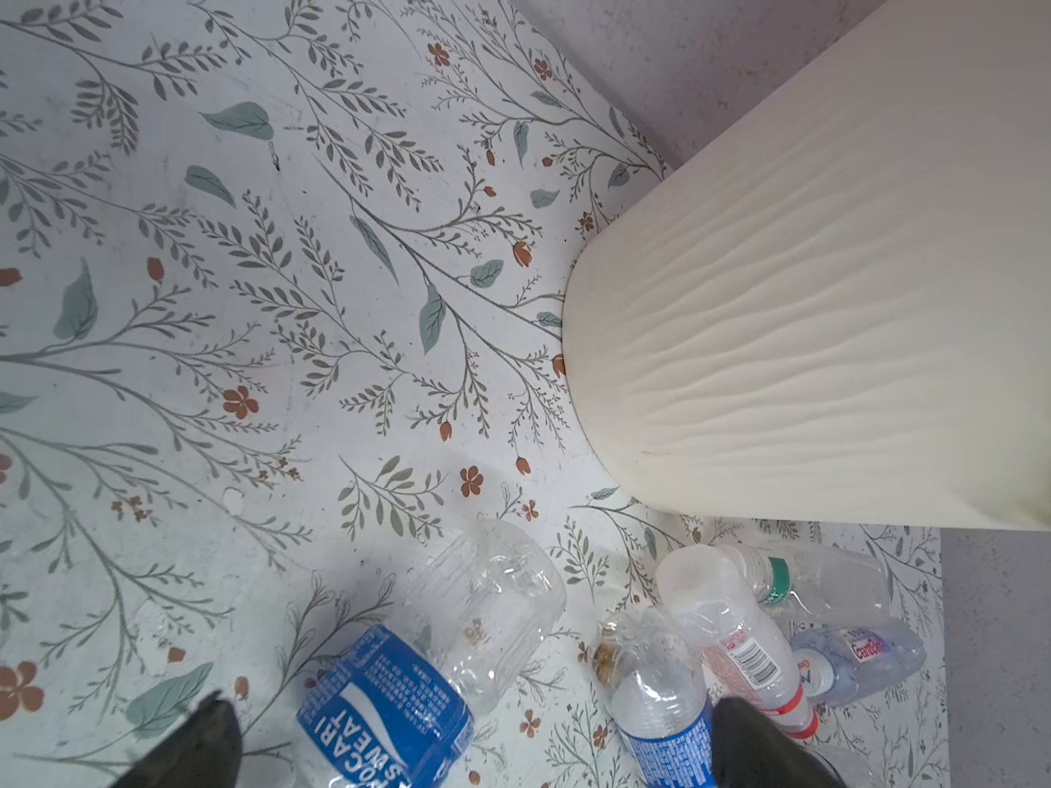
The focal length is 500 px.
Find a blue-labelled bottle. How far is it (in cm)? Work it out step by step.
Location: (392, 711)
Edge pixels: (330, 669), (457, 759)
Span in the image = √((457 − 330)² + (759 − 669)²) = 156 px
True span ≈ 6.2 cm
Depth = focal length × true span / span in the image = 500 × 6.2 / 156 = 19.9 cm
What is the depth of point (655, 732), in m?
0.279
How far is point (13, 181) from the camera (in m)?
0.198
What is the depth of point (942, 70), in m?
0.167
